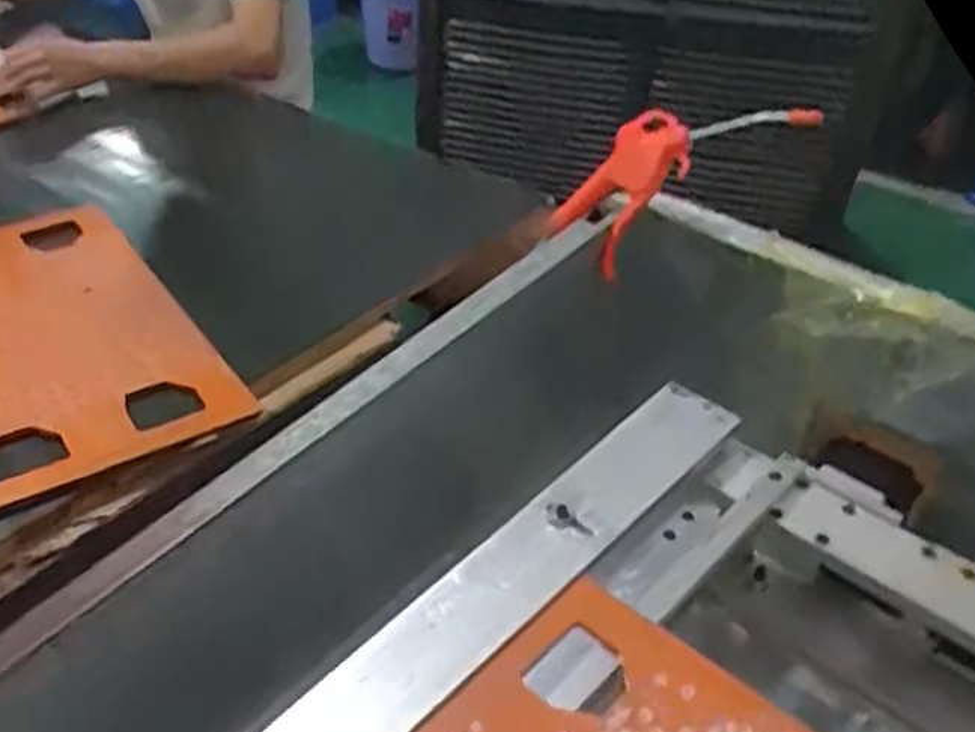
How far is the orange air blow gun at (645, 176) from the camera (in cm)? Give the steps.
Opposite edges: (601, 274), (822, 111)
Physical span ≈ 22.5 cm
Span in pixels = √((822 - 601)² + (274 - 111)²) = 275 px
Focal length ≈ 960 px
Depth = focal length · physical span / span in pixels = 960 · 22.5 / 275 = 78.5 cm
